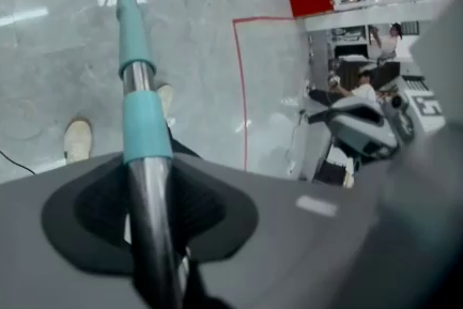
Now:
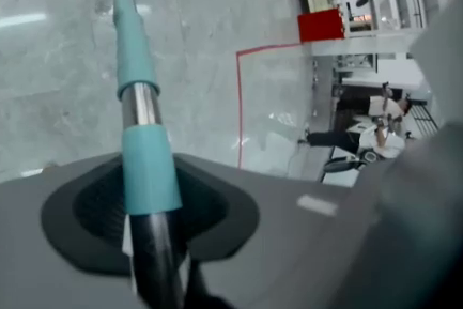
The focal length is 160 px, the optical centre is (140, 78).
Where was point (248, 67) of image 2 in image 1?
[244, 33]
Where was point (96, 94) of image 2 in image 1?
[116, 49]
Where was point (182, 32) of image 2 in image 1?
[184, 0]
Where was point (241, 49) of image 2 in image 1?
[237, 17]
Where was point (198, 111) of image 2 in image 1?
[204, 69]
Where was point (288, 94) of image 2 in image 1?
[285, 64]
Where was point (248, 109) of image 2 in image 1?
[249, 73]
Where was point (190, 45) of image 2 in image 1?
[192, 11]
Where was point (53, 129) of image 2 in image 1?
[79, 82]
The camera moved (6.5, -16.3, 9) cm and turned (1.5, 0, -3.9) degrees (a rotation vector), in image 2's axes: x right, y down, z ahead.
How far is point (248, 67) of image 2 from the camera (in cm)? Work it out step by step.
Match in image 1: (244, 33)
Lens distortion: too large to triangulate
Depth by eye ≈ 91.6 cm
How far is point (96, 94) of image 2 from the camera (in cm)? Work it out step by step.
Match in image 1: (116, 49)
Lens distortion: small
Corrected for the turn = (116, 49) rotated by (-1.5, 0, 3.9) degrees = (118, 52)
Disparity in y = 52 - 94 = -42 px
Pixels from centre = 52 - 78 = -26 px
Depth = (focal length · move down - pixels from centre · move ahead) / disparity = (160 · (-16.3) - (-26) · 9) / (-42) = (-2608 - (-234)) / (-42) = -2374 / (-42) = 56.5 cm
